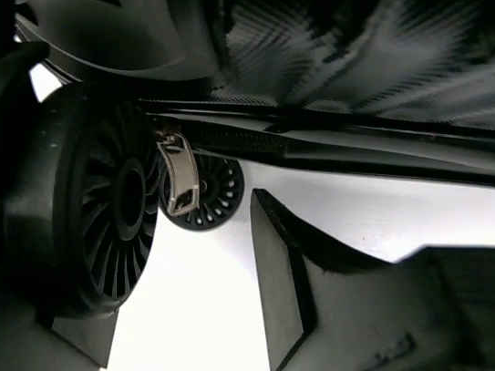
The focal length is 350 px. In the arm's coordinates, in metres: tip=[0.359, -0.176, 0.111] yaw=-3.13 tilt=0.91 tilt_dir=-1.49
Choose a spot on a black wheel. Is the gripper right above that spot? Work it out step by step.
Black wheel: pixel (97, 198)
Where the gripper would land: (207, 186)
Offset right in the image ≈ -0.013 m
Offset up in the image ≈ 0.005 m, ignoring height (the point only appears below the landing spot because of the viewpoint)
Image right, in the arm's axes = (cos(yaw), sin(yaw)) = (cos(-3.13), sin(-3.13)) = (-1.000, -0.012)
Image up, in the arm's axes = (-sin(yaw), cos(yaw)) = (0.012, -1.000)
Move = offset right × image right + offset up × image up = -0.013 × (-1.000, -0.012) + 0.005 × (0.012, -1.000) = (0.013, -0.005) m
New position = tip + move = (0.359, -0.176) + (0.013, -0.005) = (0.372, -0.181) m
Distance to move = √(0.013² + (-0.005)²) = 0.014 m
Lined up (within 0.02 m)? 0.014 < 0.02, so yes
